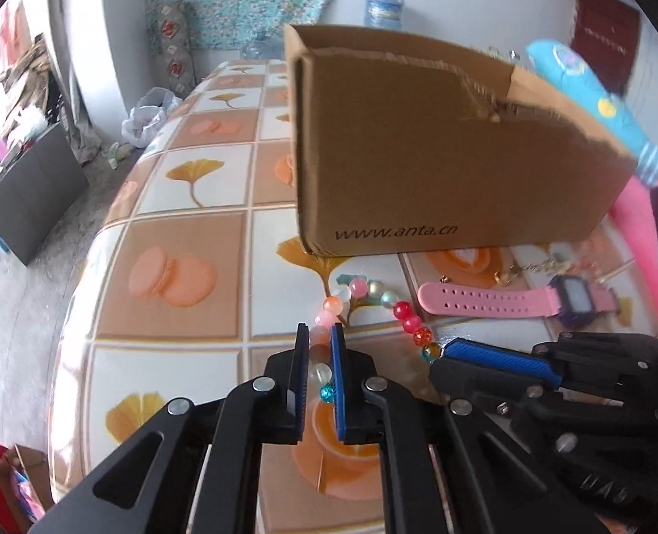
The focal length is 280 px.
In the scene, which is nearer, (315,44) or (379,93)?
(379,93)

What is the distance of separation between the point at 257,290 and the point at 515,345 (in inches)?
6.25

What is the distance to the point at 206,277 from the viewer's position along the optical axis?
14.9cm

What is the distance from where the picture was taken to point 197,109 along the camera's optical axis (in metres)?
0.293

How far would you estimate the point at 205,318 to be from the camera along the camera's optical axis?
0.440 ft

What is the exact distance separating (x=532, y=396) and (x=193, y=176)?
0.859 ft

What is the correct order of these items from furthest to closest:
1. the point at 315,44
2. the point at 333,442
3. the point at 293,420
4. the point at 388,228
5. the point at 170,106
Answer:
the point at 170,106, the point at 315,44, the point at 388,228, the point at 333,442, the point at 293,420

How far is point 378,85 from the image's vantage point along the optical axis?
0.080 meters

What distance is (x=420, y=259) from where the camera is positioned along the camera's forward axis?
0.168m

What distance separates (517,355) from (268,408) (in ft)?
0.334

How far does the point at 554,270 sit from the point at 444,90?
183mm

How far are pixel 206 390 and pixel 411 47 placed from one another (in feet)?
1.181

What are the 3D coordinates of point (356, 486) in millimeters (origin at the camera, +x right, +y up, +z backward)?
(13, -96, -92)

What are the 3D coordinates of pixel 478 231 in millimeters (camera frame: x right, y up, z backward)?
(99, 23, -162)

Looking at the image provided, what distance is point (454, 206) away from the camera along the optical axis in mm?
138

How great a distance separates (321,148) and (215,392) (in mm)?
118

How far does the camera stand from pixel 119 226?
0.166 m

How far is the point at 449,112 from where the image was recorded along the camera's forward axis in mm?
90

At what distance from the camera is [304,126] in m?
0.093

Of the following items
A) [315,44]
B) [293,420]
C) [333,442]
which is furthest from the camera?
[315,44]

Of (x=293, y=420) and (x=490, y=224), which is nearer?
(x=293, y=420)

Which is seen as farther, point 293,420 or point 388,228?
point 388,228

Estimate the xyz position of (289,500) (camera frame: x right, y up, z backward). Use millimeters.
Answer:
(-16, -101, -86)
